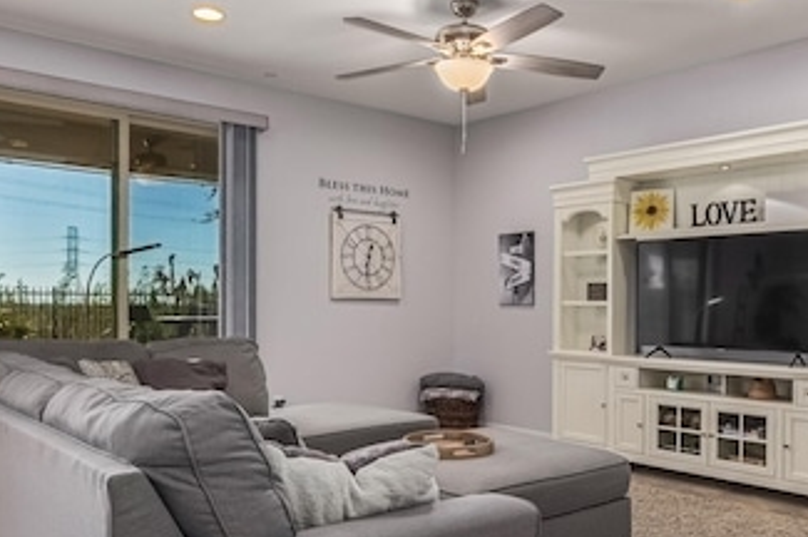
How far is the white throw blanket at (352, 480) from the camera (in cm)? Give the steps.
Edges: (281, 484), (439, 486)
Actual size ≈ 34.8 cm
Size in the image = √((439 - 281)² + (486 - 484)²) = 158 px
Focal length ≈ 760 px
Distance from the camera = focal length · actual size / size in the image = 760 · 34.8 / 158 = 167.4 cm
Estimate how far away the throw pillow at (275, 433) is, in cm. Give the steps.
Edges: (254, 423), (301, 440)
Actual size ≈ 17.2 cm
Size in the image = √((301 - 254)² + (440 - 423)²) = 50 px
Distance from the camera = focal length · actual size / size in the image = 760 · 17.2 / 50 = 261.4 cm
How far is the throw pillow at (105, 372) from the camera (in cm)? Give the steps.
Edges: (77, 363), (135, 374)
Actual size ≈ 26.9 cm
Size in the image = √((135 - 77)² + (374 - 363)²) = 59 px
Distance from the camera = focal length · actual size / size in the image = 760 · 26.9 / 59 = 346.5 cm
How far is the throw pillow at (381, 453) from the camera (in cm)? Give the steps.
Edges: (343, 462), (427, 446)
Actual size ≈ 21.6 cm
Size in the image = √((427 - 343)² + (462 - 446)²) = 86 px
Distance from the camera = focal length · actual size / size in the image = 760 · 21.6 / 86 = 190.9 cm
